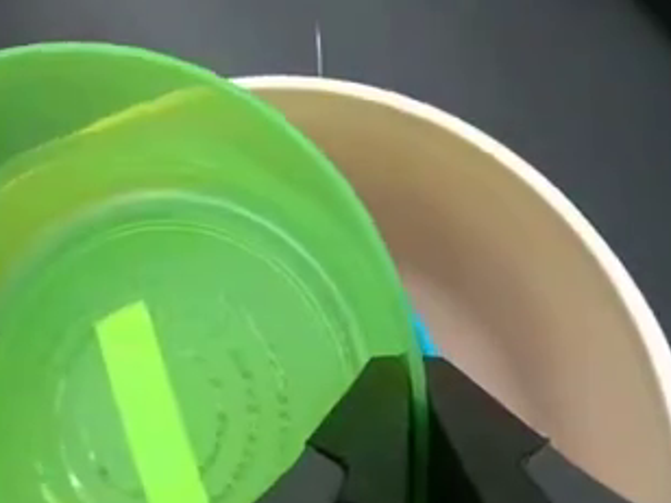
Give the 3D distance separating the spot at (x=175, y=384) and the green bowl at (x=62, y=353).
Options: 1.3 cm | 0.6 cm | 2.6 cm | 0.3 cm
2.6 cm
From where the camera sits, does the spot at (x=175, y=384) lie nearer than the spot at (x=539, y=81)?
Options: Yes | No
Yes
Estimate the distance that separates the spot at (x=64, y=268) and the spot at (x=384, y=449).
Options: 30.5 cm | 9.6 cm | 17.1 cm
9.6 cm
